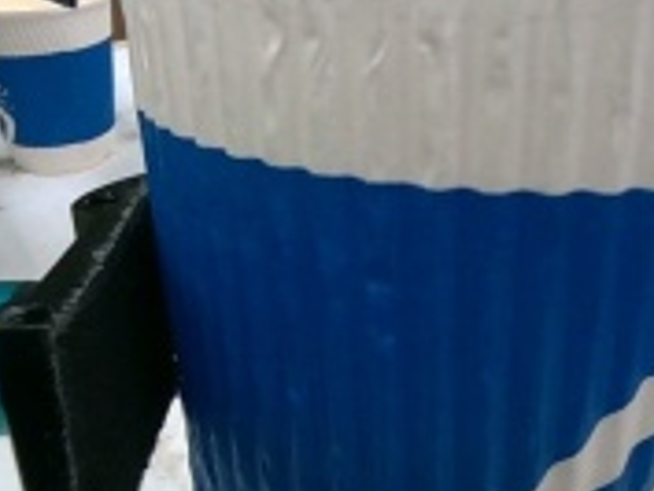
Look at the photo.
Question: distance from the single blue-banded cup seen at (42,79) to pixel (64,337) (cm)? Round it. Leave out the unit.
Answer: 38

Question: How far is the single blue-banded cup seen at (42,79) from me, looking through this camera (cm)? Round it. Leave out the unit.
Answer: 42

Question: From this vantage point, how far off is pixel (105,275) (cm)? Round it. Leave out the unit.
Answer: 8

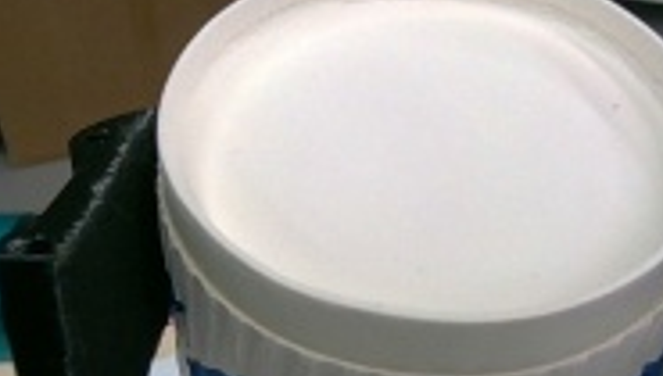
Question: distance from the ribbed paper cup seen at (428,367) to pixel (34,134) (cm)? Round it. Leave out the unit.
Answer: 201

Question: How far is the ribbed paper cup seen at (428,367) from me, looking through this camera (cm)? Round it. Leave out the unit.
Answer: 7

Question: From this vantage point, how far off is pixel (170,44) (cm)? Round it. Leave out the unit.
Answer: 196

